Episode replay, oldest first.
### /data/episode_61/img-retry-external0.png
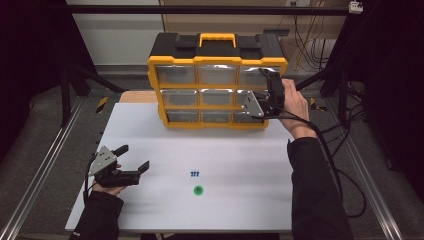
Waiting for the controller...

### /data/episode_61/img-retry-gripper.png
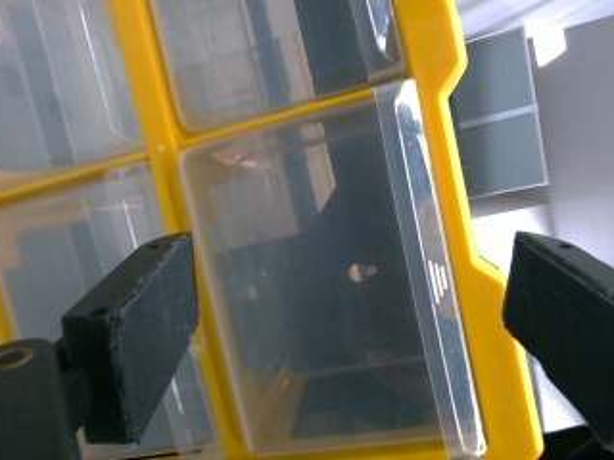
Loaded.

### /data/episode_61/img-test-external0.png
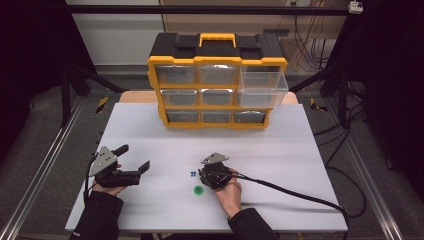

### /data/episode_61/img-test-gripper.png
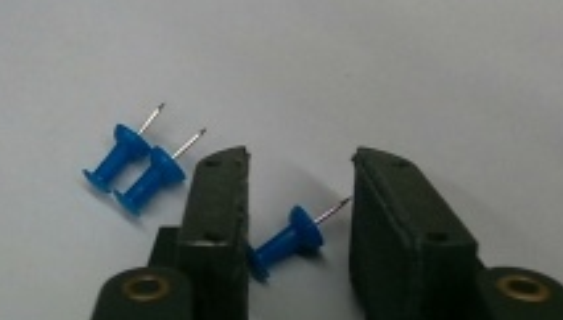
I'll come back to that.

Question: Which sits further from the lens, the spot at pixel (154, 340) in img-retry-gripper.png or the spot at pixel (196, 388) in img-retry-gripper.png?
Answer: The spot at pixel (196, 388) in img-retry-gripper.png.

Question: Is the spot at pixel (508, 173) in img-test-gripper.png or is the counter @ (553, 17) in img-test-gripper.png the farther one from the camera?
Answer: The counter @ (553, 17) in img-test-gripper.png.

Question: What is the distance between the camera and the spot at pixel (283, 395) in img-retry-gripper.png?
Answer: 149mm.

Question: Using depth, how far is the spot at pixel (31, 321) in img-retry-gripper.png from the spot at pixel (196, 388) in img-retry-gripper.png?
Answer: 79mm.

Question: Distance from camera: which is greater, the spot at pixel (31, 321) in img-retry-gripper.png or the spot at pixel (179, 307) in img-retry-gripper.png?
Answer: The spot at pixel (31, 321) in img-retry-gripper.png.

